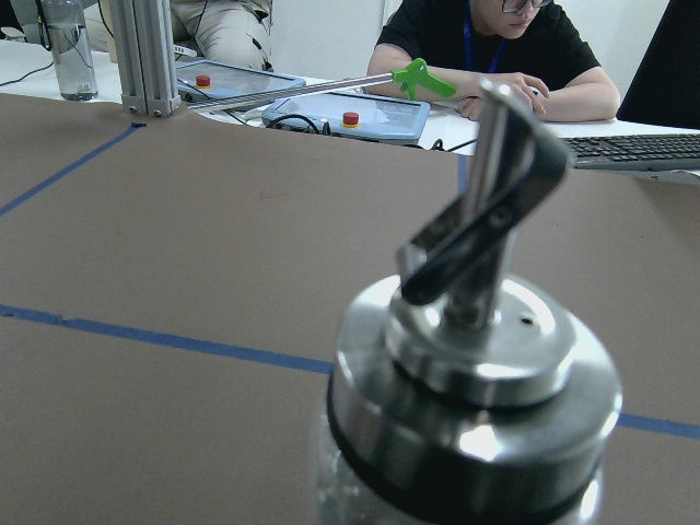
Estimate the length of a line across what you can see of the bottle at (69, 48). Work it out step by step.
Real size ≈ 6.5 cm
Edge pixels: (53, 52), (88, 45)
Size in the image = sqrt((88 - 53)^2 + (52 - 45)^2) = 36 px
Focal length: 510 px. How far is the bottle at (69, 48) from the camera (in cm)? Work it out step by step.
Distance from the camera = focal length * real size / size in the image = 510 * 6.5 / 36 = 92.1 cm
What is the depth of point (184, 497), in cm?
23.6
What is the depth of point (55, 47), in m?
0.95
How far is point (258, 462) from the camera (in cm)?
25.5
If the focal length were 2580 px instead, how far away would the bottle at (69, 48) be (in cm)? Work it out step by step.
Distance from the camera = focal length * real size / size in the image = 2580 * 6.5 / 36 = 465.8 cm
